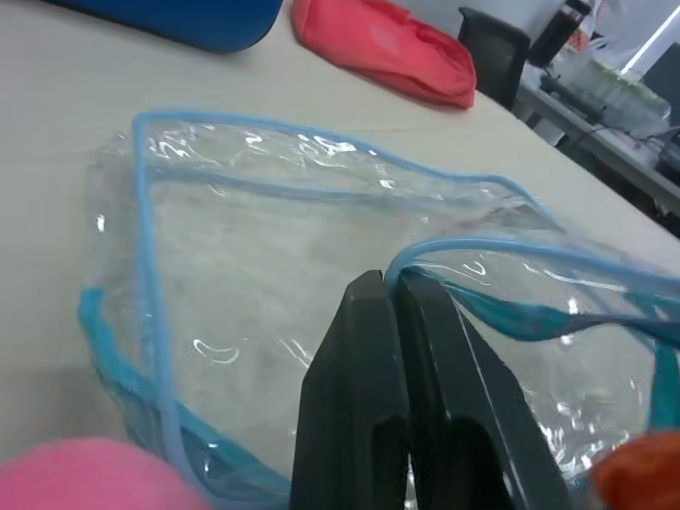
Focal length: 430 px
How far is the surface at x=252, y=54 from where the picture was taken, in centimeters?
38.1 cm
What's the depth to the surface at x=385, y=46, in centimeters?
49.7 cm
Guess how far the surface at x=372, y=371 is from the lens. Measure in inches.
2.4 in
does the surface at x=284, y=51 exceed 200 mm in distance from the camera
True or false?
true
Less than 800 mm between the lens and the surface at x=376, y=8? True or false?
true
